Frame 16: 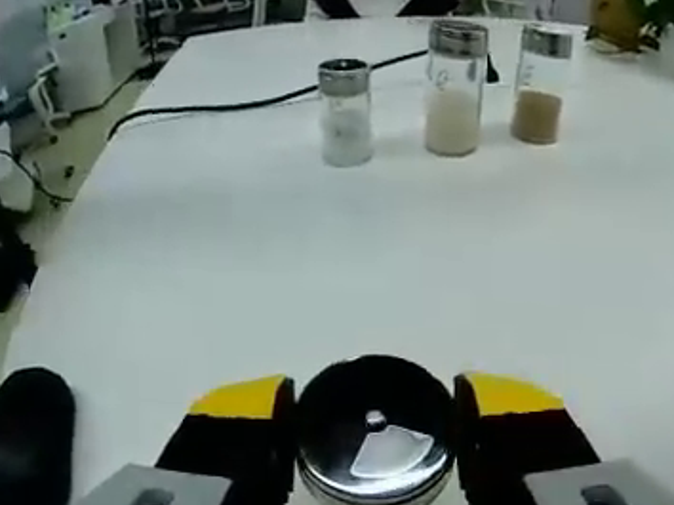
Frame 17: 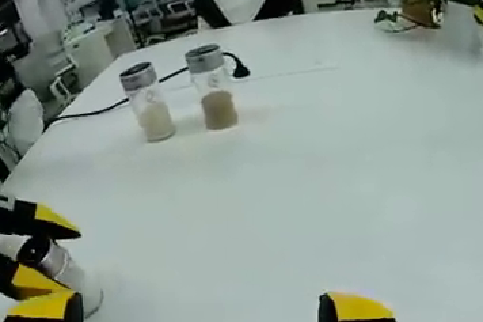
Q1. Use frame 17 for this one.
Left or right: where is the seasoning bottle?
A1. left

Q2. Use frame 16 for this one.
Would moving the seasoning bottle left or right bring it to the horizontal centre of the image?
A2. left

